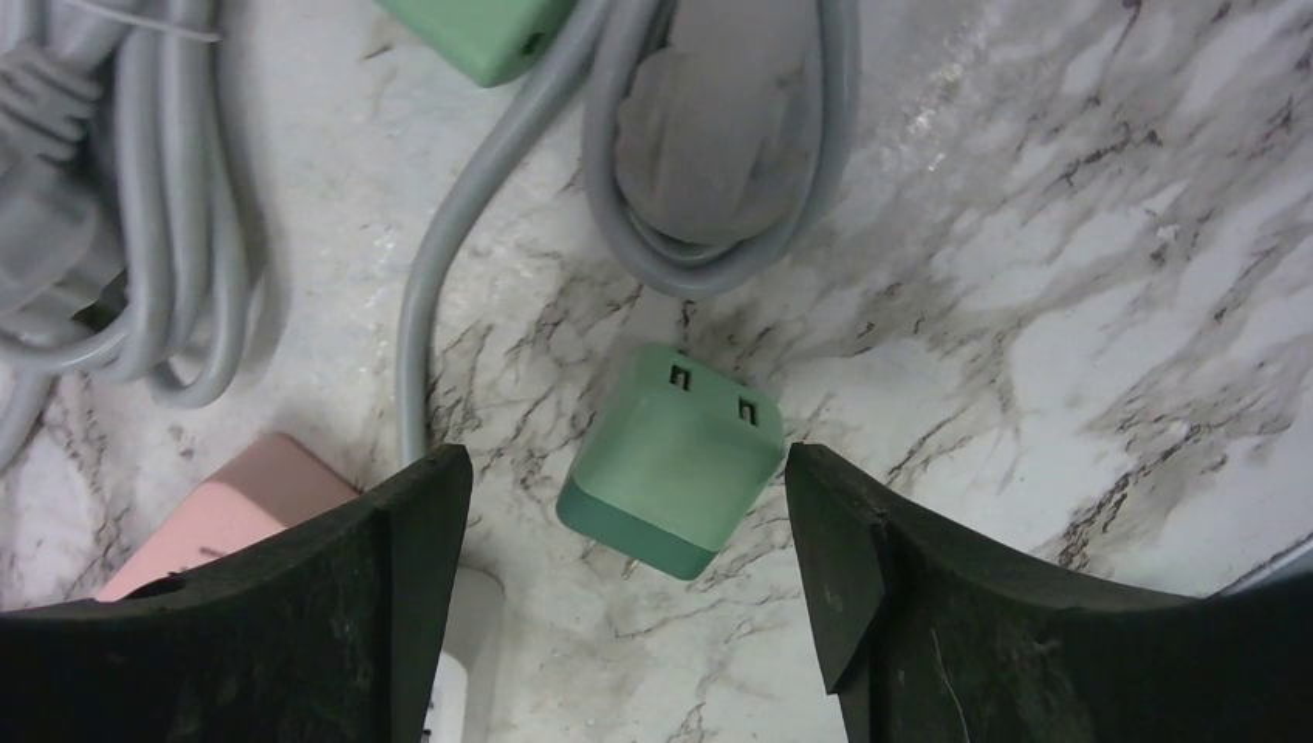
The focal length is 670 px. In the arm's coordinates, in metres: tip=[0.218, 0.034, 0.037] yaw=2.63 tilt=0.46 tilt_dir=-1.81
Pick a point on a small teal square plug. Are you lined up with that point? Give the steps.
Small teal square plug: at (682, 449)
Going straight down, the gripper lands at: (632, 454)
Offset right in the picture ≈ 0.012 m
Offset up in the picture ≈ 0.002 m
Picture right, in the arm's axes = (cos(yaw), sin(yaw)) = (cos(2.63), sin(2.63)) = (-0.872, 0.490)
Picture up, in the arm's axes = (-sin(yaw), cos(yaw)) = (-0.490, -0.872)
Move = offset right * picture right + offset up * picture up = 0.012 * (-0.872, 0.490) + 0.002 * (-0.490, -0.872) = (-0.011, 0.004) m
Target = tip + move = (0.218, 0.034) + (-0.011, 0.004) = (0.207, 0.038) m
Distance to move = sqrt((-0.011)^2 + 0.004^2) = 0.012 m
Lined up (within 0.02 m)? 0.012 < 0.02, so yes
